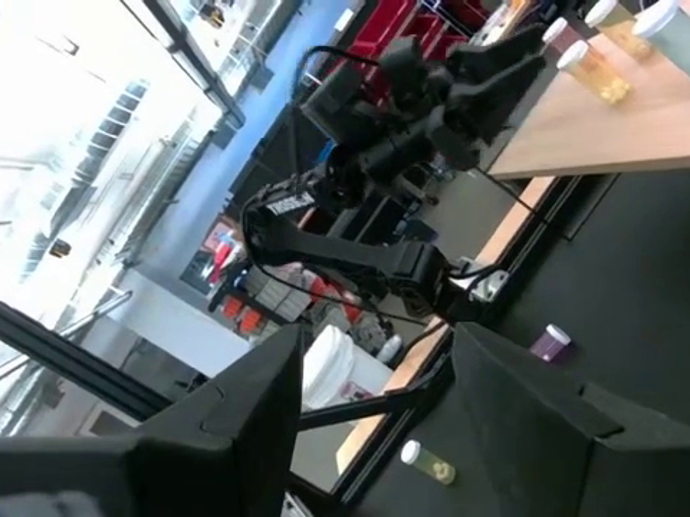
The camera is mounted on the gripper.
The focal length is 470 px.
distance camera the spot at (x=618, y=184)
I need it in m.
0.606m.
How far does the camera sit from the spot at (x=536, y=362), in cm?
8.2cm.
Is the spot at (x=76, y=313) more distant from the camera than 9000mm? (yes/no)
No.
